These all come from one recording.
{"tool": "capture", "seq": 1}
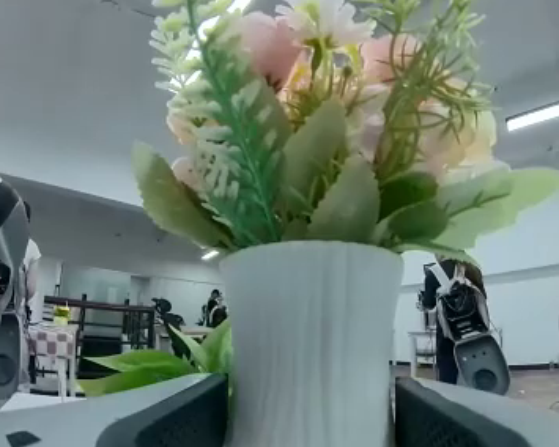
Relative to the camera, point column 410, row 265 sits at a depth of 415 cm.
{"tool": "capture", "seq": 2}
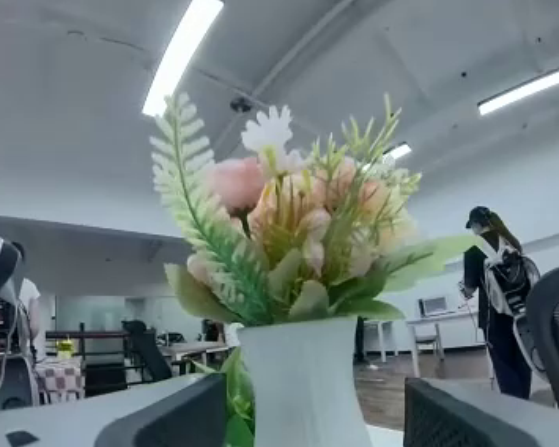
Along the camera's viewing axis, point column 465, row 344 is 293 cm out.
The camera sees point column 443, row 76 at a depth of 244 cm.
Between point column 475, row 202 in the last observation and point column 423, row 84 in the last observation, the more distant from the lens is point column 475, row 202 in the last observation.
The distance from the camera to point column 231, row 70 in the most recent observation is 264 cm.
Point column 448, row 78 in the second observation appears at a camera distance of 244 cm.
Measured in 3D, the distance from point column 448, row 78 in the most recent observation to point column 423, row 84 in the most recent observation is 35 cm.
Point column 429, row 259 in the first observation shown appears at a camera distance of 383 cm.
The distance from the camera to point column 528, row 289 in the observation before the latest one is 233 cm.
